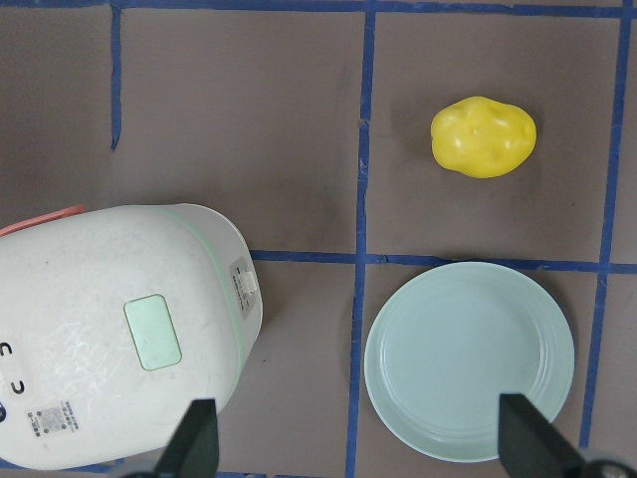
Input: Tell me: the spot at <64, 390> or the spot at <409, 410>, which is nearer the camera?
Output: the spot at <64, 390>
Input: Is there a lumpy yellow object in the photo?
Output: Yes, there is.
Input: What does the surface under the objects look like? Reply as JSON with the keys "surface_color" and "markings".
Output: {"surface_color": "brownish grey", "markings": "blue tape lines forming a grid"}
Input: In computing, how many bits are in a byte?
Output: Eight bits
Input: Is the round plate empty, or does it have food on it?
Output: Empty
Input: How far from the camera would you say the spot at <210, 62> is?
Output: around 0.44 meters
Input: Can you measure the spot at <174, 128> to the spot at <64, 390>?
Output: around 0.26 meters
